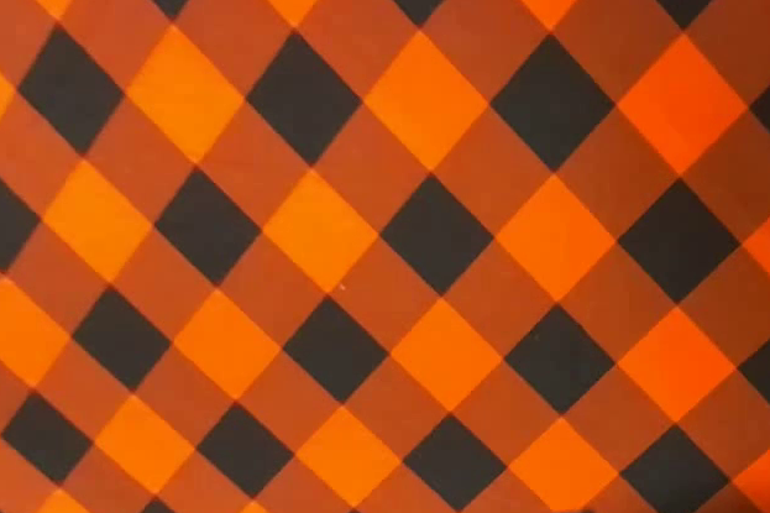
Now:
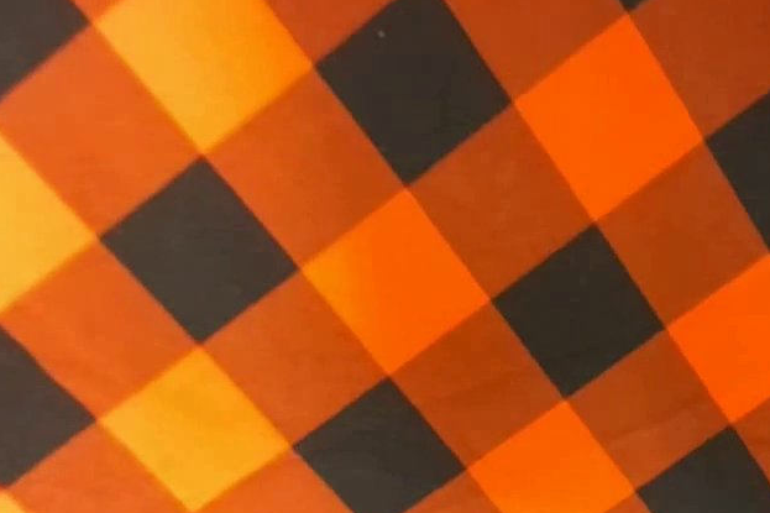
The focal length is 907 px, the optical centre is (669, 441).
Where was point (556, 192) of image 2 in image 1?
[648, 403]
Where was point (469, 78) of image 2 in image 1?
[587, 348]
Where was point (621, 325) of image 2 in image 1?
[700, 476]
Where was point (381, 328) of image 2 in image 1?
[556, 490]
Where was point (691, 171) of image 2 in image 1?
[729, 381]
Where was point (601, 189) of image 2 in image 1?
[675, 398]
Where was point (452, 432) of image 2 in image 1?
out of view
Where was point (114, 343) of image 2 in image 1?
[414, 511]
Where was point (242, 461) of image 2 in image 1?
out of view
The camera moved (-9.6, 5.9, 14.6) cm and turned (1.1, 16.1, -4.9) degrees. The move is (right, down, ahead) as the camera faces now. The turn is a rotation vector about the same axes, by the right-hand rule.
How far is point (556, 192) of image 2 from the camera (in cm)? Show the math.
In image 1: (648, 403)
Lens distortion: small
Without the rotation = (648, 403) rotated by (-1.1, -16.1, 4.9) degrees = (388, 406)
Shift in y = 406 - 192 = 214 px
Pixels from centre = 406 - 441 = -35 px
Depth = (focal length * move down - pixels from centre * move ahead) / shift = (907 * 5.9 - (-35) * 14.6) / 214 = (5351.3 - (-511)) / 214 = 5862.3 / 214 = 27.4 cm
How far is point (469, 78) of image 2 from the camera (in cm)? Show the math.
In image 1: (587, 348)
Lens distortion: small
Without the rotation = (587, 348) rotated by (-1.1, -16.1, 4.9) degrees = (325, 341)
Shift in y = 341 - 78 = 263 px
Pixels from centre = 341 - 441 = -100 px
Depth = (focal length * move down - pixels from centre * move ahead) / shift = (907 * 5.9 - (-100) * 14.6) / 263 = (5351.3 - (-1460)) / 263 = 6811.3 / 263 = 25.9 cm
